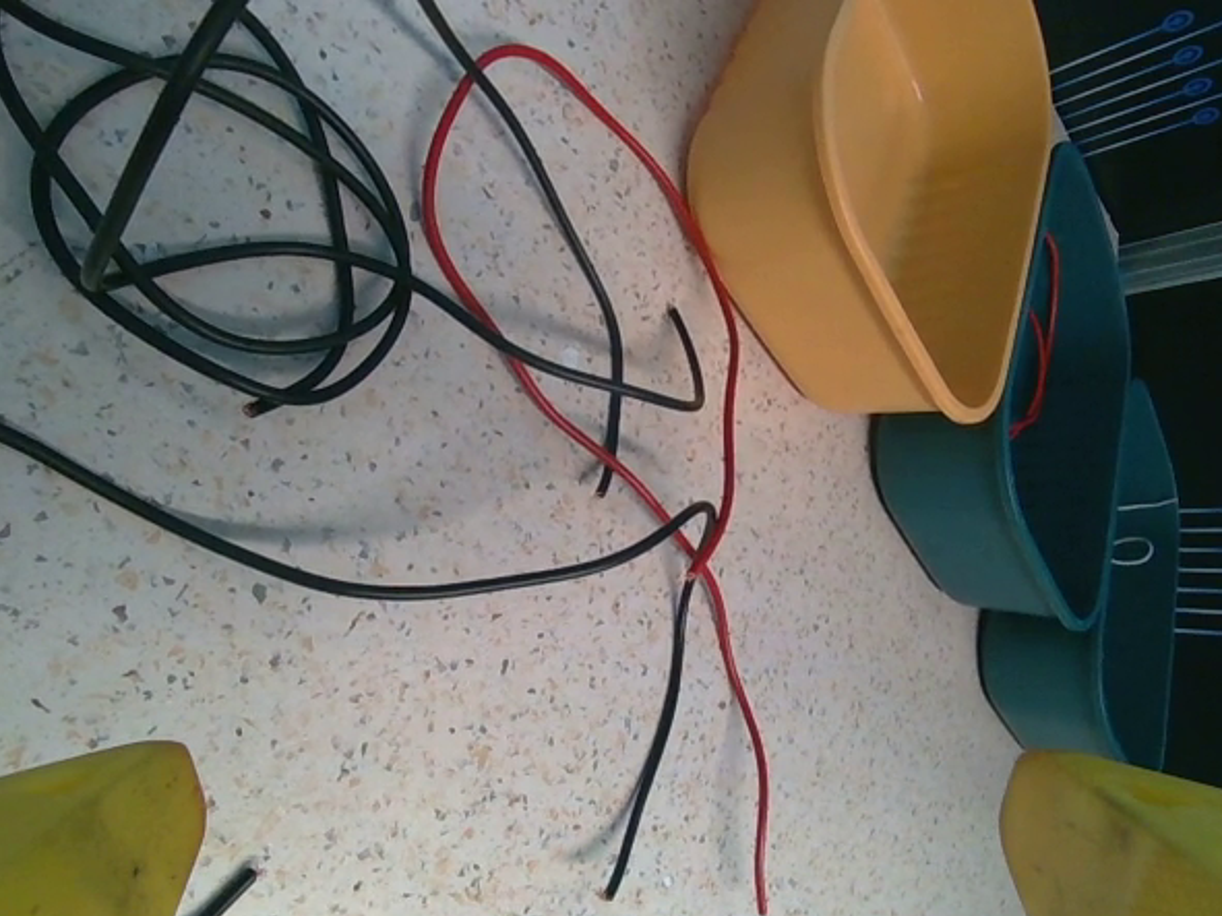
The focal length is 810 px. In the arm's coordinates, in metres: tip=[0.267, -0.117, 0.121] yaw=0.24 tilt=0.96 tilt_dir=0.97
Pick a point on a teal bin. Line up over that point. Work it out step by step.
Teal bin: at (1003, 517)
Where the gripper would land: (219, 693)
Gap right in the picture ~ 0.294 m
Gap up in the picture ~ 0.053 m
Picture right, in the arm's axes = (cos(yaw), sin(yaw)) = (cos(0.24), sin(0.24)) = (0.971, 0.238)
Picture up, in the arm's axes = (-sin(yaw), cos(yaw)) = (-0.238, 0.971)
Move = gap right * picture right + gap up * picture up = 0.294 * (0.971, 0.238) + 0.053 * (-0.238, 0.971) = (0.273, 0.121) m
New position = tip + move = (0.267, -0.117) + (0.273, 0.121) = (0.540, 0.004) m
Length of the move = sqrt(0.273**2 + 0.121**2) = 0.299 m
Lined up before moving (within 0.02 m)? 0.299 >= 0.02, so no
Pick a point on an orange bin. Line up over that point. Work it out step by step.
Orange bin: at (869, 154)
Where the gripper would land: (219, 693)
Gap right in the picture ~ 0.293 m
Gap up in the picture ~ 0.235 m
Picture right, in the arm's axes = (cos(yaw), sin(yaw)) = (cos(0.24), sin(0.24)) = (0.971, 0.238)
Picture up, in the arm's axes = (-sin(yaw), cos(yaw)) = (-0.238, 0.971)
Move = gap right * picture right + gap up * picture up = 0.293 * (0.971, 0.238) + 0.235 * (-0.238, 0.971) = (0.229, 0.298) m
New position = tip + move = (0.267, -0.117) + (0.229, 0.298) = (0.496, 0.181) m
Length of the move = sqrt(0.229**2 + 0.298**2) = 0.376 m
Lined up before moving (within 0.02 m)? 0.376 >= 0.02, so no
